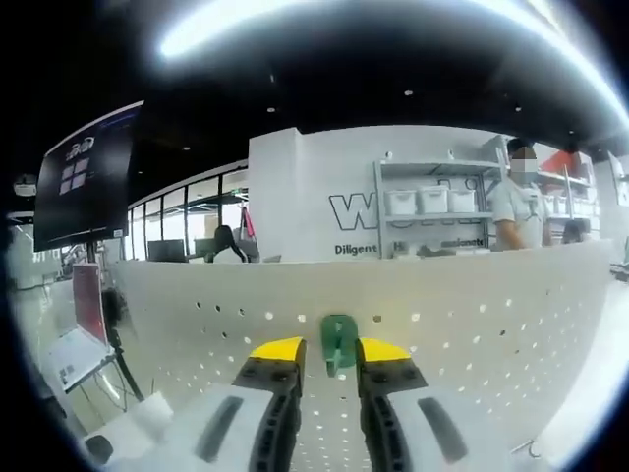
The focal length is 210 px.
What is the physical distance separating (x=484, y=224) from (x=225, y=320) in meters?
2.98

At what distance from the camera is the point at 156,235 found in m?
4.09

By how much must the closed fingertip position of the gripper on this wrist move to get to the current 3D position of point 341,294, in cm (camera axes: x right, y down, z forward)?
(-0.2, -2.2, 0.2)

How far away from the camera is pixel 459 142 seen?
7.236 feet

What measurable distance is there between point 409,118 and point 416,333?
2961 mm

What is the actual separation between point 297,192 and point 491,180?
263.5cm

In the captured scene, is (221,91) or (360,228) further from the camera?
(360,228)

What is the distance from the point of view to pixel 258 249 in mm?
2703

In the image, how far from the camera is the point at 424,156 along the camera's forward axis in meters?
2.36

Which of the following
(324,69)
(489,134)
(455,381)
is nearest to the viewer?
(455,381)

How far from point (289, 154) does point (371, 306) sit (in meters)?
2.76

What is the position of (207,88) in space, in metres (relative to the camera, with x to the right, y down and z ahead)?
(-1.302, -1.674, 1.517)

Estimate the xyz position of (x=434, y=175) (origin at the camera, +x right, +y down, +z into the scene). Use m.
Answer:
(1.336, -0.820, 2.249)

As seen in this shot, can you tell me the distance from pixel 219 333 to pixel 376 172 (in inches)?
79.28

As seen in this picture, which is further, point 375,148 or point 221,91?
point 375,148

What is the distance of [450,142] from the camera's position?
2.24 m

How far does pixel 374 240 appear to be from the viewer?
8.461 feet

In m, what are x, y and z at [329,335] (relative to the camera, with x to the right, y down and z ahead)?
(0.002, 0.063, 0.130)

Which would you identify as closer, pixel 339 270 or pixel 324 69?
pixel 339 270

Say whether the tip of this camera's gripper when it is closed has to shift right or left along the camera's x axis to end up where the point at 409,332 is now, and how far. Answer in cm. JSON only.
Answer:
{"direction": "right", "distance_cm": 4.4}

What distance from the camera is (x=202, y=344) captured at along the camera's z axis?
0.16m

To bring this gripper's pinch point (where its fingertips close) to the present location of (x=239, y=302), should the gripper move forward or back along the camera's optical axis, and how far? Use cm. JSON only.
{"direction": "forward", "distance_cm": 1.9}

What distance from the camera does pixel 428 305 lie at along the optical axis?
11.9 centimetres

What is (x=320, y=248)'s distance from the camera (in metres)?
2.73

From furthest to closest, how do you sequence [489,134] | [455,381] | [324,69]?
1. [489,134]
2. [324,69]
3. [455,381]

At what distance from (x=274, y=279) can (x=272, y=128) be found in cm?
303.0

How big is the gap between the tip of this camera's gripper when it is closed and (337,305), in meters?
0.01
